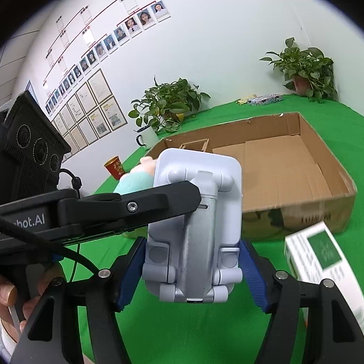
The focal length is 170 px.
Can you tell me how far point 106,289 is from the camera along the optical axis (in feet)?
0.20

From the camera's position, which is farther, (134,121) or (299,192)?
(134,121)

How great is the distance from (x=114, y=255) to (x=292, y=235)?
32.7 cm

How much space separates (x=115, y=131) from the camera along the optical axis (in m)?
1.63

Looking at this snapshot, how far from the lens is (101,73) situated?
4.077ft

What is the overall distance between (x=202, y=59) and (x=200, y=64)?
4.9cm

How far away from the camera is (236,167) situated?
12.4 centimetres

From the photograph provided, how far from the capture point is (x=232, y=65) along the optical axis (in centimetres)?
94.1

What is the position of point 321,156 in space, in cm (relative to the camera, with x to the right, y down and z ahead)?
(26.3, -5.6, 24.5)

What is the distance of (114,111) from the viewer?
1475 mm

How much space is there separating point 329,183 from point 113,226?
32.2 cm

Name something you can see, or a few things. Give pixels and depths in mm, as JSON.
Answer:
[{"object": "white-and-green carton", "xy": [325, 250], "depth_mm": 130}]

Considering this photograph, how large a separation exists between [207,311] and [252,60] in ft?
4.21

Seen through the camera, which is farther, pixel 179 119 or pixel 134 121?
pixel 134 121

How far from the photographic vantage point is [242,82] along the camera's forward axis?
1.00 metres

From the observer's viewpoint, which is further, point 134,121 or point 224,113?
point 134,121

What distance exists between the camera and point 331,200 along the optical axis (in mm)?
139

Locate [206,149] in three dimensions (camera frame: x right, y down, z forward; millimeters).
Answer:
(58, -77, 403)
